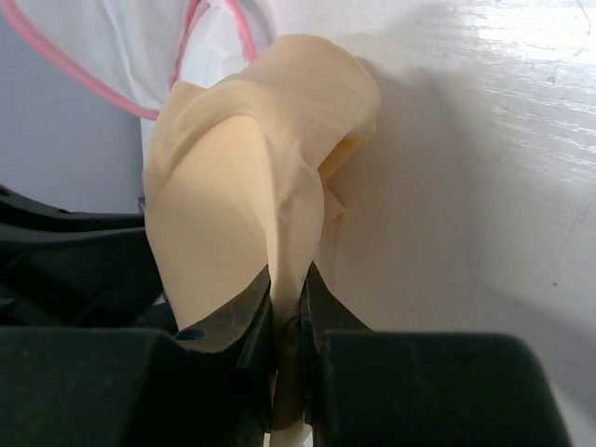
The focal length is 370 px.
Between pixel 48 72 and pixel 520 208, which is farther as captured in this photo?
pixel 48 72

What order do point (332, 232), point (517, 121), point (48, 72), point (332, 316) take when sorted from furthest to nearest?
point (48, 72)
point (332, 232)
point (517, 121)
point (332, 316)

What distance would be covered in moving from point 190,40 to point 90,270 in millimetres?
206

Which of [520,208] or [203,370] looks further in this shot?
[520,208]

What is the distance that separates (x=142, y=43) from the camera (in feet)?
0.998

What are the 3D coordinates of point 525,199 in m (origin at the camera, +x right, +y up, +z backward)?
(0.073, 0.007, -0.120)

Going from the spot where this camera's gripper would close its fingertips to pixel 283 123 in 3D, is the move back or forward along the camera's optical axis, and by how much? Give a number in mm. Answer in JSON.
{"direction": "back", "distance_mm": 21}

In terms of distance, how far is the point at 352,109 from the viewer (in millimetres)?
147

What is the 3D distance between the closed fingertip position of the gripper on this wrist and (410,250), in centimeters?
5.5

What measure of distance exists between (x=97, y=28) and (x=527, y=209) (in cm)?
34.9

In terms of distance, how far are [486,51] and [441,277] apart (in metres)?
0.086

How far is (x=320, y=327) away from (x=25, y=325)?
0.161 m

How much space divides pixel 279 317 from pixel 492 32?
11.6 cm

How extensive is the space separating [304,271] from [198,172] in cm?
8.1

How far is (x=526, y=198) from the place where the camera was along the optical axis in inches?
4.73

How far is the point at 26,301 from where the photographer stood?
16.8 centimetres

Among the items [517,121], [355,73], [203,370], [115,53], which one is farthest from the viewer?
[115,53]

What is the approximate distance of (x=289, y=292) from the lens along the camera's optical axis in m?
0.112

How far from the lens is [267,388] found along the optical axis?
91mm

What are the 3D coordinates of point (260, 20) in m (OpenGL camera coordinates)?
(-0.030, 0.133, -0.241)

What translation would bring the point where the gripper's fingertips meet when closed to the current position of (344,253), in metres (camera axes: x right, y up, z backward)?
(0.027, 0.001, -0.056)

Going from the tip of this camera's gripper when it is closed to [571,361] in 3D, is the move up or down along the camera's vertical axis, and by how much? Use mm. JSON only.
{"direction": "down", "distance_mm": 27}

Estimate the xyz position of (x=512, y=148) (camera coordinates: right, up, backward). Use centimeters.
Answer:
(6.9, 2.4, -12.2)

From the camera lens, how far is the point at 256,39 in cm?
23.9

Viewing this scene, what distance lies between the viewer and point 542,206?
11.7 cm

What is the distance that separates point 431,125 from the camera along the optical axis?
14.6 centimetres

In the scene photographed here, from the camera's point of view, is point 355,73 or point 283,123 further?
point 355,73
